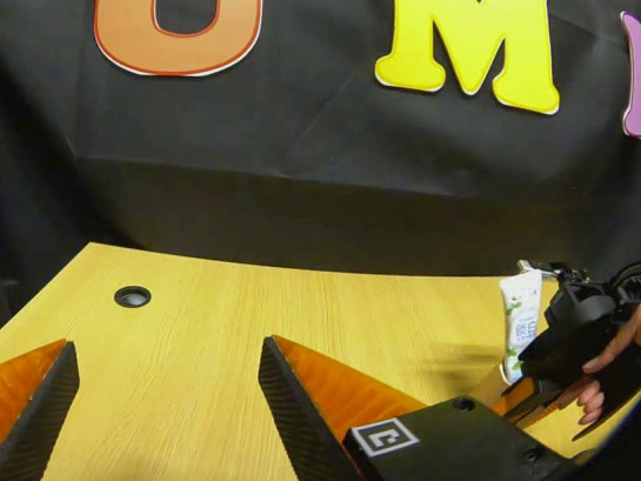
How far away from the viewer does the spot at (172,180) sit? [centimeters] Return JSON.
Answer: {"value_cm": 54.3}
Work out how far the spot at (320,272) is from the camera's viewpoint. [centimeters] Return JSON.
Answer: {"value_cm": 67.1}
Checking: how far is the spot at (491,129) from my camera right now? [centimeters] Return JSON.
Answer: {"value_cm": 57.5}
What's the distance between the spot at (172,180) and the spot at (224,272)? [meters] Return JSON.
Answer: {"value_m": 0.193}
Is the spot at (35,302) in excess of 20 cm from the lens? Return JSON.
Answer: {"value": true}
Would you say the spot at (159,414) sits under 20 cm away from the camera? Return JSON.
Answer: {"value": false}
